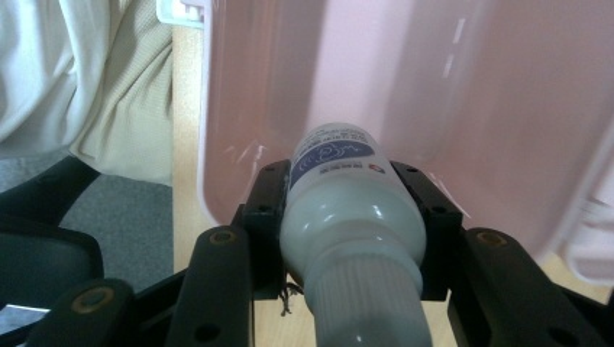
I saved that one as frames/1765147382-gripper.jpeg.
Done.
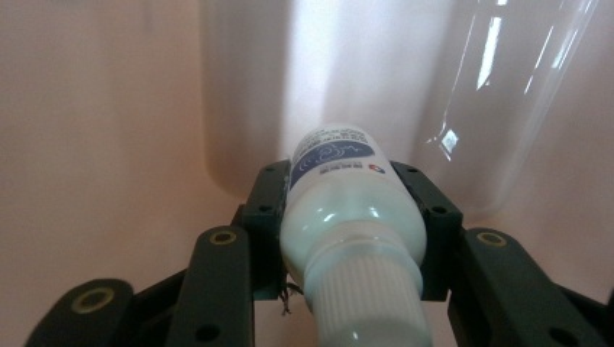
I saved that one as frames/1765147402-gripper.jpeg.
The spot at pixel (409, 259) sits six centimetres from the camera.
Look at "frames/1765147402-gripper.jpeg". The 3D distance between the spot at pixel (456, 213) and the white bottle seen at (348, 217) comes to three centimetres.
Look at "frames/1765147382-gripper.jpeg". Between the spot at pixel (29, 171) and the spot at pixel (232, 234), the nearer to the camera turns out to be the spot at pixel (232, 234).
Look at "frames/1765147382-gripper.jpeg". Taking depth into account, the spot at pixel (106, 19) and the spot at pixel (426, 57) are twenty-five centimetres apart.
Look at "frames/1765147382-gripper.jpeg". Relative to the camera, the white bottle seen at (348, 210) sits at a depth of seven centimetres.
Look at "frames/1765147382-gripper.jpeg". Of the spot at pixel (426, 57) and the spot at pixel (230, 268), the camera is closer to the spot at pixel (230, 268).
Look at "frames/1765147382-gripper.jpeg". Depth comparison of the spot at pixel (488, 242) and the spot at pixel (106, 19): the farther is the spot at pixel (106, 19).
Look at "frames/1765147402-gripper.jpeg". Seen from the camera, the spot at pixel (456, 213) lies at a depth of eight centimetres.
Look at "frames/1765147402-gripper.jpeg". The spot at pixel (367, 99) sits thirteen centimetres from the camera.
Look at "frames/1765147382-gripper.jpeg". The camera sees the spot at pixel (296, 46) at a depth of twenty-three centimetres.
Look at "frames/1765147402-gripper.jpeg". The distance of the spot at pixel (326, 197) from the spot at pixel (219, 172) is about ten centimetres.
